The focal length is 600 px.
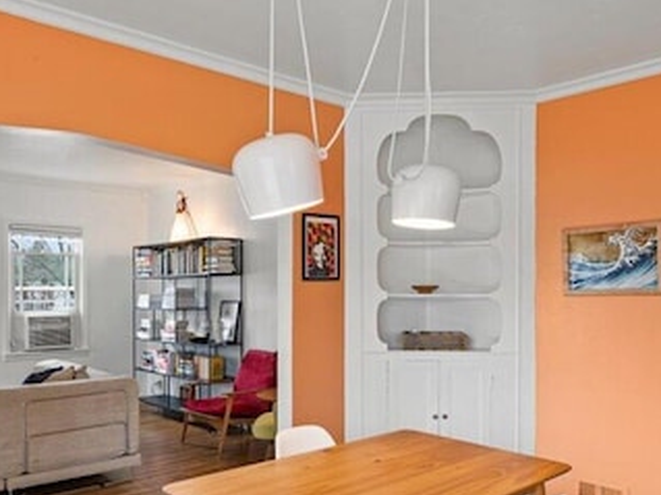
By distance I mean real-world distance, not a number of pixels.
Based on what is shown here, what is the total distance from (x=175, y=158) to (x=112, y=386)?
1878mm

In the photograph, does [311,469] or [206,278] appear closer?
[311,469]

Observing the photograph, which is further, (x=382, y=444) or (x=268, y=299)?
(x=268, y=299)

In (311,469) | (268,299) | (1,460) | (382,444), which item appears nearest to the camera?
(311,469)

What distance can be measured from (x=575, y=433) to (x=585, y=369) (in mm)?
396

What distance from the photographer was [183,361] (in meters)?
6.38

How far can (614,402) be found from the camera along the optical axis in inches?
136

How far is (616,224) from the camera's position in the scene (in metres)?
3.53

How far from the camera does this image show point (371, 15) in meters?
2.78

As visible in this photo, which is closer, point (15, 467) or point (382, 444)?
point (382, 444)

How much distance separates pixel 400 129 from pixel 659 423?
2.30 m

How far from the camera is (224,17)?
281cm

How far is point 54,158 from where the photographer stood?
219 inches

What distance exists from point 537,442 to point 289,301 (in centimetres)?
179

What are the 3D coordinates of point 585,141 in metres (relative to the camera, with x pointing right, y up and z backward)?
(1.51, 0.62, -3.70)

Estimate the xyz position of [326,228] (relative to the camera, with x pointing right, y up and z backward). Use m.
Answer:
(-0.03, 0.11, -3.80)

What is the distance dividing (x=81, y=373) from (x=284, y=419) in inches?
71.9

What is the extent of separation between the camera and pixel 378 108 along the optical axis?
3.98m

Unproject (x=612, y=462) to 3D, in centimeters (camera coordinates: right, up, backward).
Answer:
(162, -125, -345)

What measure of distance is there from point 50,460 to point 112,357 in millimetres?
3454

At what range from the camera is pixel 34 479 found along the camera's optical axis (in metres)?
3.71

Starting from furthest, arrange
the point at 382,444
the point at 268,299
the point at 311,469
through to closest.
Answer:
the point at 268,299 > the point at 382,444 > the point at 311,469

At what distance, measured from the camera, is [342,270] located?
3.86 meters
